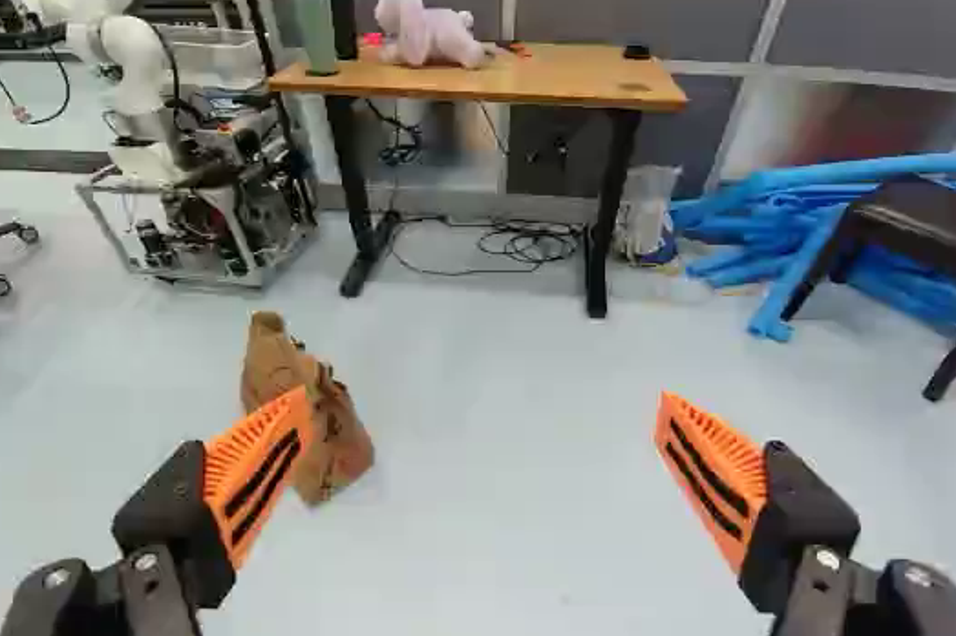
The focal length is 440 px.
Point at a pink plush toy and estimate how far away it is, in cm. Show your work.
Pixel: (423, 35)
Opposite edges: (378, 22), (471, 27)
Apparent size = sqrt((471 - 378)**2 + (27 - 22)**2) = 93 px
Physical size ~ 24.9 cm
Distance = focal length * physical size / apparent size = 440 * 24.9 / 93 = 117.8 cm
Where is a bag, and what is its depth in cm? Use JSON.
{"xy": [276, 364], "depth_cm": 99.4}
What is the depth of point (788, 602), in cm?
9.5
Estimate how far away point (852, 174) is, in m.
1.386
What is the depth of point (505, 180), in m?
1.839
